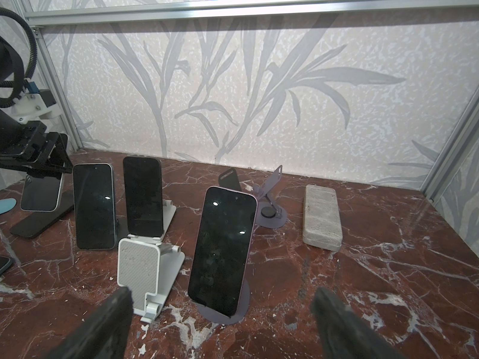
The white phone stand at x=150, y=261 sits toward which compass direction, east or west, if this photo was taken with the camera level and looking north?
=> West
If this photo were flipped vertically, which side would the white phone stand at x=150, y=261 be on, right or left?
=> Left
